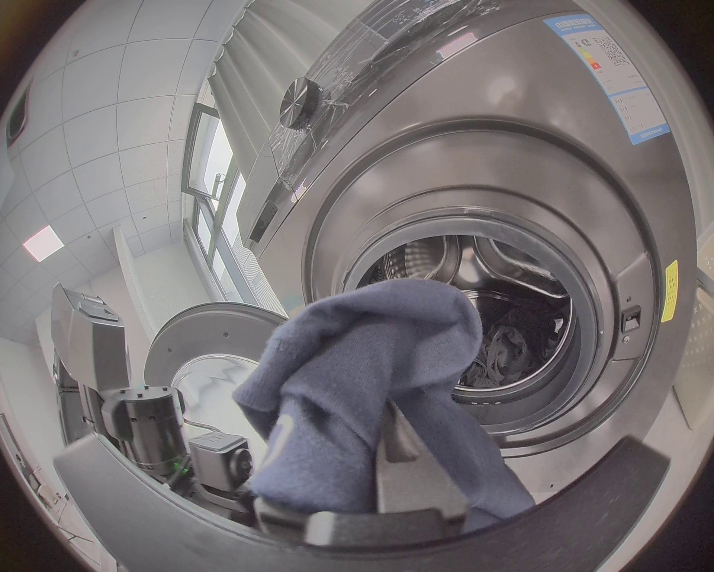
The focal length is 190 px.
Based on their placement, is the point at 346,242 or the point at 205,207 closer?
the point at 346,242

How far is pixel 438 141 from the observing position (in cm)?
12.1

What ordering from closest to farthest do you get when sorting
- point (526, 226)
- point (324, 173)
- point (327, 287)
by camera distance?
point (526, 226), point (324, 173), point (327, 287)

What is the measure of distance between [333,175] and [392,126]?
7.7 centimetres

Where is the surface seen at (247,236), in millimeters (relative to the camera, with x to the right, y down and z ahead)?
(-212, -95, 337)

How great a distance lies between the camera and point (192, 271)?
2.400 metres

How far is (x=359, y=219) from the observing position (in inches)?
7.88

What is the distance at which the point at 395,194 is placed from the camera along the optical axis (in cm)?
16.6

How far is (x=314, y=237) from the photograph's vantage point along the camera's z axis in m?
0.247

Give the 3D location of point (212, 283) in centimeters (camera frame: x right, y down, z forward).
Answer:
(-216.7, -2.5, 246.7)

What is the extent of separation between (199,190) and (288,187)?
2584mm

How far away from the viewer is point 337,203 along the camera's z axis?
20.3cm

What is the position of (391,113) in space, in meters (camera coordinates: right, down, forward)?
(0.028, -0.141, 0.125)

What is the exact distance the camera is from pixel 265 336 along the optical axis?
28.4cm

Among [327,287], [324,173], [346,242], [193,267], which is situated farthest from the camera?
[193,267]

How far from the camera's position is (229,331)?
275mm

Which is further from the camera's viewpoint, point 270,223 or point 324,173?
point 270,223

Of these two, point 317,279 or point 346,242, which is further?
point 317,279

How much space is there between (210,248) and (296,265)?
277.2cm

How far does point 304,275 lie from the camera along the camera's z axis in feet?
0.970

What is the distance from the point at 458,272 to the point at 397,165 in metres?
0.345

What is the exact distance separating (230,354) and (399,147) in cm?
36.3

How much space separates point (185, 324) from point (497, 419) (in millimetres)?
524
